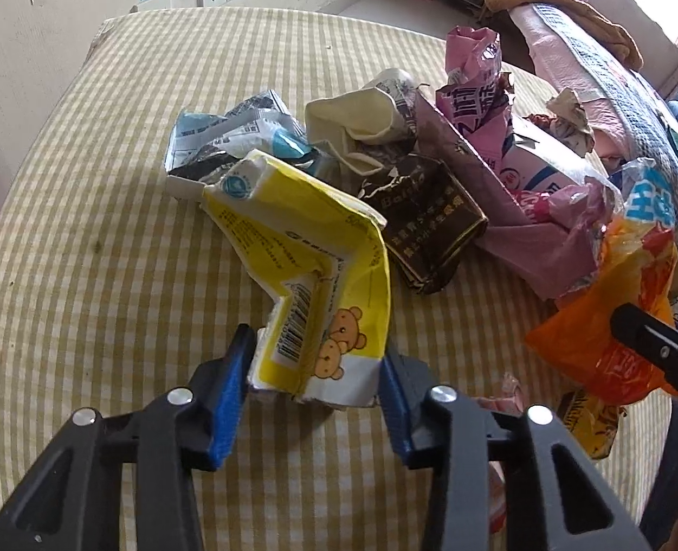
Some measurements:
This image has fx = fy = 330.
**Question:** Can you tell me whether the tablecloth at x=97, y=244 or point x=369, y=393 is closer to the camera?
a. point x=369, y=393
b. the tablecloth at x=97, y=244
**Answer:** a. point x=369, y=393

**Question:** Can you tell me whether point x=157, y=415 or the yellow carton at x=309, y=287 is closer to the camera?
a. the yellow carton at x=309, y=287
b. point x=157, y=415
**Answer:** b. point x=157, y=415

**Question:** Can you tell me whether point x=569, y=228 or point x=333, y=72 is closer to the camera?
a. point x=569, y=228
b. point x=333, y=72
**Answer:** a. point x=569, y=228

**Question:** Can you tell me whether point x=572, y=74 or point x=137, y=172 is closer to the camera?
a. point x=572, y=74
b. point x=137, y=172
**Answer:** b. point x=137, y=172

